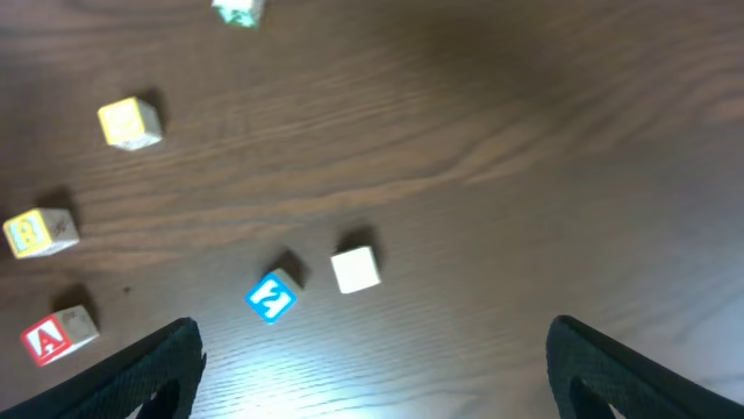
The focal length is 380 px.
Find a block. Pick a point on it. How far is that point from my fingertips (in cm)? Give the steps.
Where the fingertips would meet: at (367, 346), depth ≈ 9.5 cm
Block: at (40, 232), depth ≈ 28.9 cm
Forward = object depth − fingertip depth = 28.9 − 9.5 = 19.4 cm
Right of the fingertips ≈ -25.4 cm
Down from the fingertips ≈ -1.6 cm
Total distance = √(forward² + right² + down²) = √(19.4² + (-25.4)² + (-1.6)²) = 32.0 cm
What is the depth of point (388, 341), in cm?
32.3
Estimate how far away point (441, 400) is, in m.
0.322
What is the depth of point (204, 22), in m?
0.330
